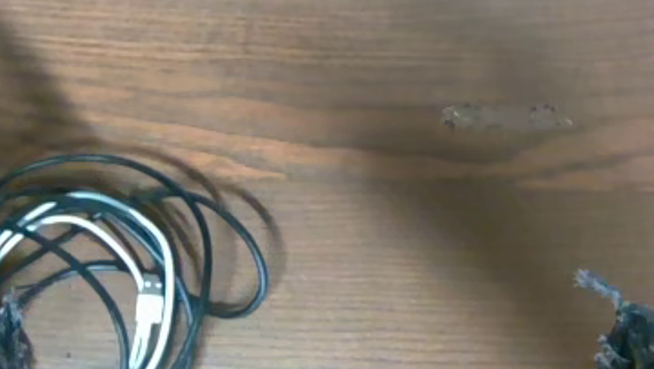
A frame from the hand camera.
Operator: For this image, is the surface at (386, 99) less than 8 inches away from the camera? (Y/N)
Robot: N.
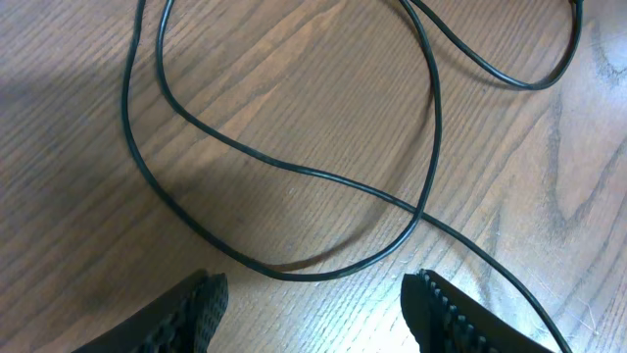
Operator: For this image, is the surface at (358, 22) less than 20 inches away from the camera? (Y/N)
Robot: Y.
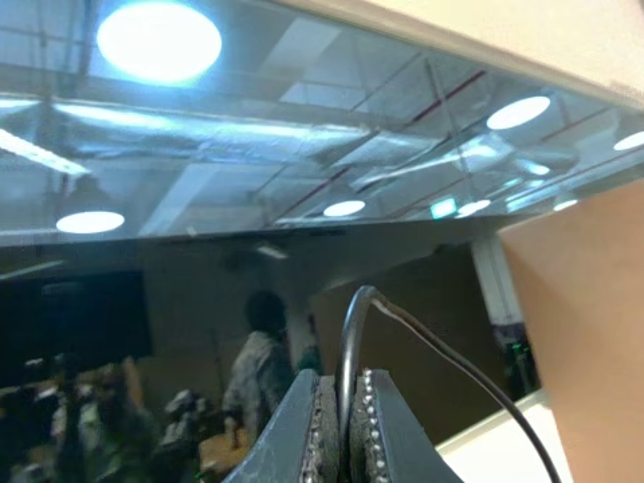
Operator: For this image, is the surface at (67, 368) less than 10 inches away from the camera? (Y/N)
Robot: N.
